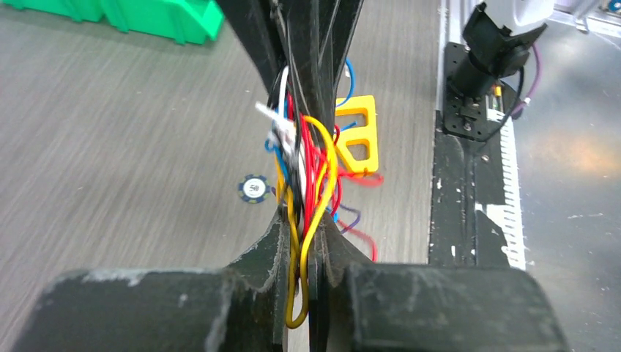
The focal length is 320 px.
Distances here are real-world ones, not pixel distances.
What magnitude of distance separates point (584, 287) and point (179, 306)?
1.759 ft

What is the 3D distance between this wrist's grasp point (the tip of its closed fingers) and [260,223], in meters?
0.251

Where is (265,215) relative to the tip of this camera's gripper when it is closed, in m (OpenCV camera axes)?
(-0.053, 0.029, 0.246)

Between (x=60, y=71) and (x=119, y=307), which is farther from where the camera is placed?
(x=60, y=71)

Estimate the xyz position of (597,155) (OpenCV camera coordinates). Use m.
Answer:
(0.461, -0.035, 0.503)

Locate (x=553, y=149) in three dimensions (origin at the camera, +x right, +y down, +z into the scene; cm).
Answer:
(38.5, -4.3, 49.7)

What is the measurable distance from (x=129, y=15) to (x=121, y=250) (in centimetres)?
34.7

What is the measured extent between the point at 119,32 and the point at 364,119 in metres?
0.408

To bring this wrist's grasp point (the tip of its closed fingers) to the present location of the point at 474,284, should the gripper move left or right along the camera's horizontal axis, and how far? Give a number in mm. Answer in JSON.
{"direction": "right", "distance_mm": 20}

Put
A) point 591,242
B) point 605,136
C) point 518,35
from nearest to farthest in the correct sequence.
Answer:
point 518,35, point 591,242, point 605,136

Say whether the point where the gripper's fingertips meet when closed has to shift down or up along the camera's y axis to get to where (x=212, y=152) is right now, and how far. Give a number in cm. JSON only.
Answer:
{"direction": "up", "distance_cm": 5.0}

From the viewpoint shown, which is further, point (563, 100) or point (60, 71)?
point (563, 100)

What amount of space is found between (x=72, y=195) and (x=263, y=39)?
376 mm

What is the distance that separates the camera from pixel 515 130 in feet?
1.655

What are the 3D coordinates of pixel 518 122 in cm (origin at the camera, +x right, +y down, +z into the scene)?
(33.9, -8.8, 51.3)

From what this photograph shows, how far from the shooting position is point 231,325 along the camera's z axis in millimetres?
38

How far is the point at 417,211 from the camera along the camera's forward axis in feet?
1.391

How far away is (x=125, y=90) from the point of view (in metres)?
0.449

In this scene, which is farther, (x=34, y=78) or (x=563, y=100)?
(x=563, y=100)

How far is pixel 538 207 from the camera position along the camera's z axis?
44.7 centimetres

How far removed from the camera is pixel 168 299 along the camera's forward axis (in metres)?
0.031

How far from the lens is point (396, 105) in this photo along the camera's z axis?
49.9 centimetres

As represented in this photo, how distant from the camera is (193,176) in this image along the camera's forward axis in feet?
1.331

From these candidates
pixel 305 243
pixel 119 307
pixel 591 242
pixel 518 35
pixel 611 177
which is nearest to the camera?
pixel 119 307

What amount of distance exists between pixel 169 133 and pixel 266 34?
354 millimetres

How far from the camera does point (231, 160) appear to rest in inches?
16.62

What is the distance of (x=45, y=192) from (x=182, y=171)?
0.515ft
